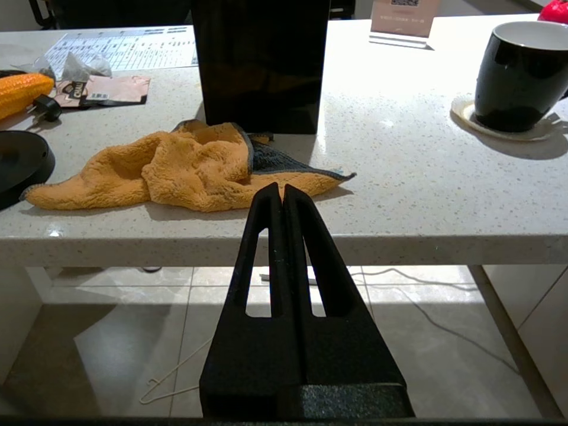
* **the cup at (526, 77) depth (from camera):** 16 inches.
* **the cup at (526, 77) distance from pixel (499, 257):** 8 inches.
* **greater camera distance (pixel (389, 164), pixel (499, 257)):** Pixel (389, 164).
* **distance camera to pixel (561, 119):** 19 inches.
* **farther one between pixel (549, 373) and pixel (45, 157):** Pixel (549, 373).
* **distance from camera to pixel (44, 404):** 43 inches.
